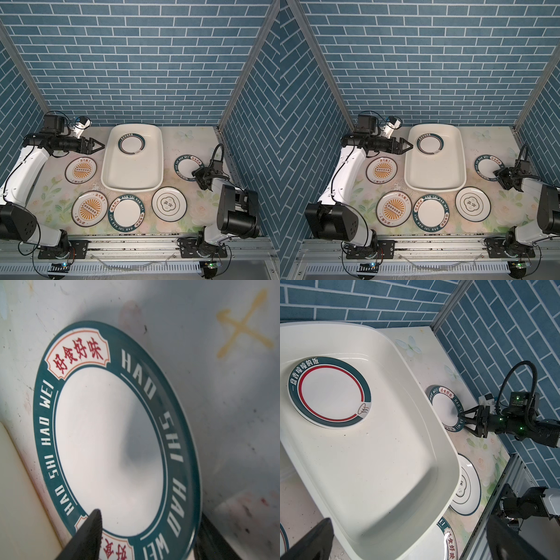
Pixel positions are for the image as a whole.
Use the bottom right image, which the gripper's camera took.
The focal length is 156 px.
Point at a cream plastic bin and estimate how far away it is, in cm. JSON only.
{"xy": [375, 474], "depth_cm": 37.3}
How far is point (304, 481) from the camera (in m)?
0.234
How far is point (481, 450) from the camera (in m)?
0.643
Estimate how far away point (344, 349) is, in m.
0.414
